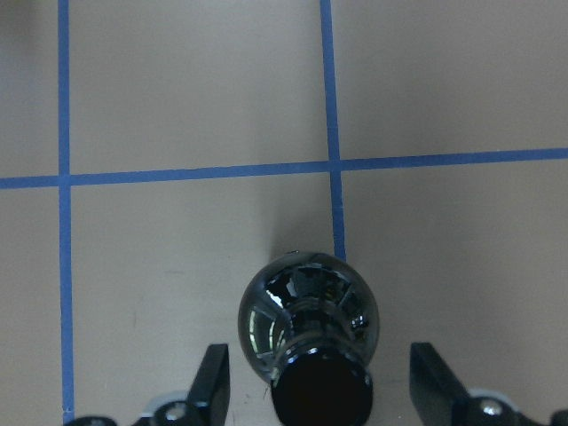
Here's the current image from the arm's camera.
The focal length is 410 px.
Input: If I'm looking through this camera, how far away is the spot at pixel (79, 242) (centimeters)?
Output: 36.0 centimeters
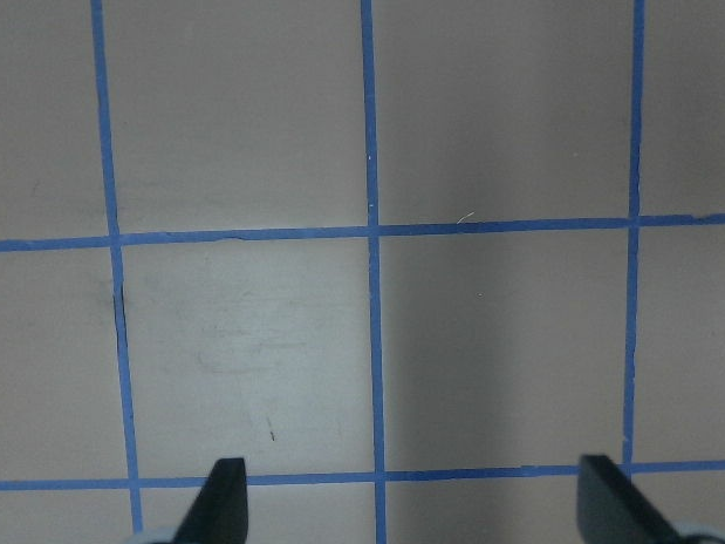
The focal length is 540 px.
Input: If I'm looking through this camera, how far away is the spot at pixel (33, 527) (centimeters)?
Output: 54.0 centimeters
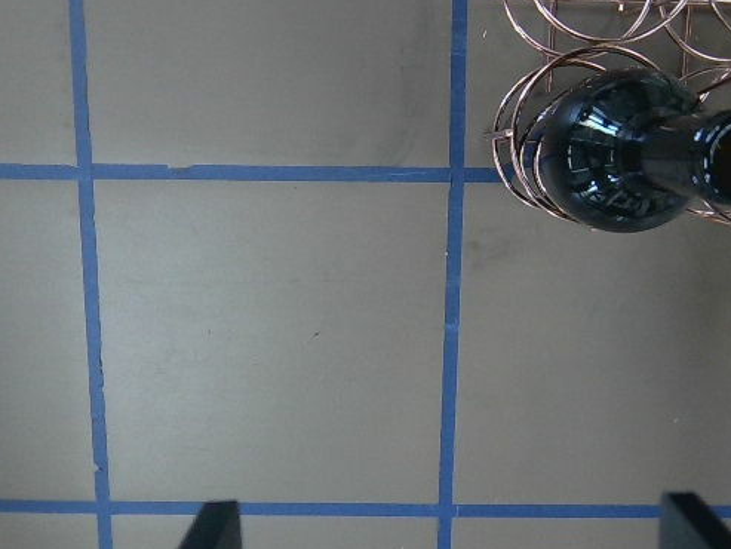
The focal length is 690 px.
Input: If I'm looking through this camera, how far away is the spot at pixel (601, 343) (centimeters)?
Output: 46.6 centimeters
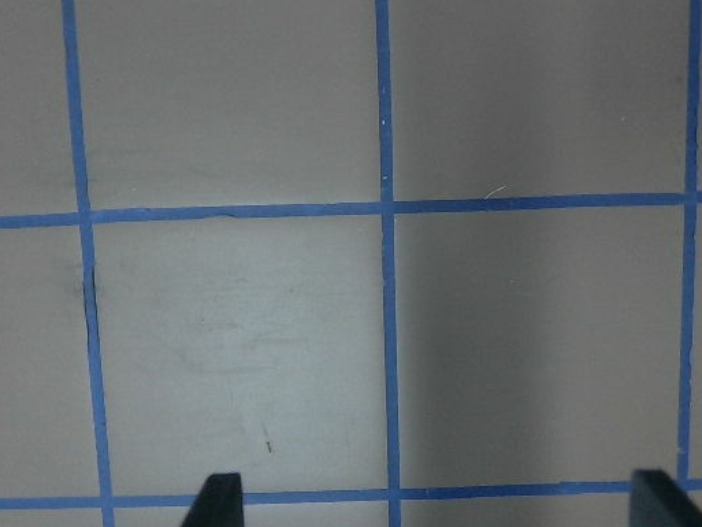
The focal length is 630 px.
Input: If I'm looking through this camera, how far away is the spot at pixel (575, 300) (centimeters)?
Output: 50.3 centimeters
